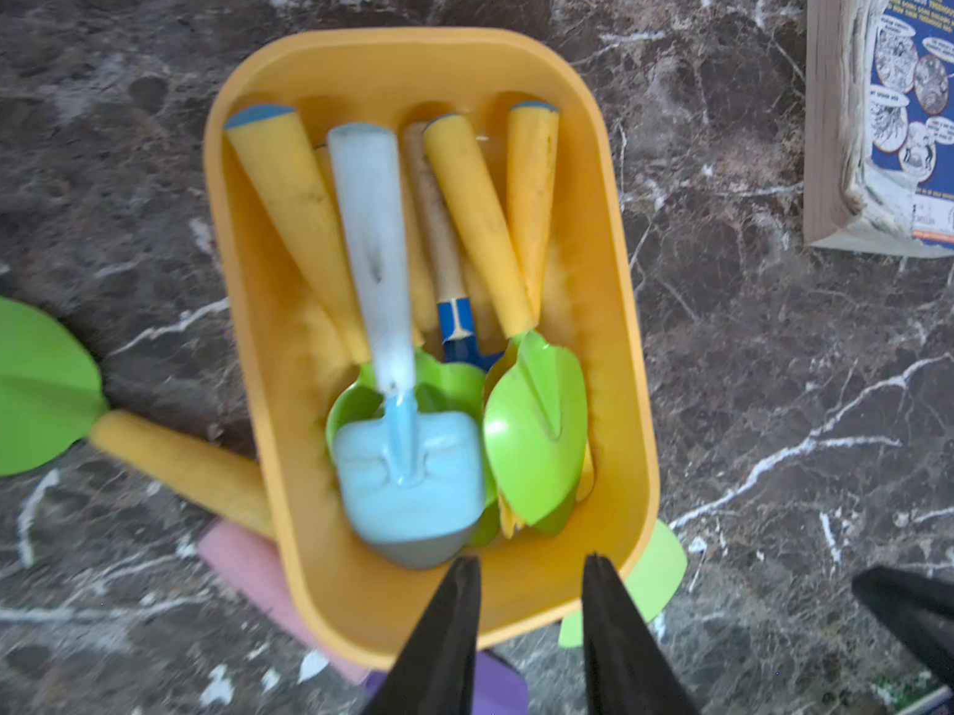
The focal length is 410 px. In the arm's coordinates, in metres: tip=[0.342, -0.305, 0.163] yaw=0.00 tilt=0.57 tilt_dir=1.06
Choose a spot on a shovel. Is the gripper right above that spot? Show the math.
Shovel: at (407, 457)
Going straight down, the gripper lands at: (464, 461)
Error right in the image: about -0.027 m
Error up in the image: about 0.003 m
Image right, in the arm's axes = (cos(yaw), sin(yaw)) = (cos(0.00), sin(0.00)) = (1.000, 0.000)
Image up, in the arm's axes = (-sin(yaw), cos(yaw)) = (0.000, 1.000)
Move = error right * image right + error up * image up = -0.027 * (1.000, 0.000) + 0.003 * (0.000, 1.000) = (-0.027, 0.003) m
Target = tip + move = (0.342, -0.305) + (-0.027, 0.003) = (0.315, -0.302) m
Distance to move = sqrt((-0.027)^2 + 0.003^2) = 0.027 m
Lined up (within 0.02 m)? 0.027 >= 0.02, so no
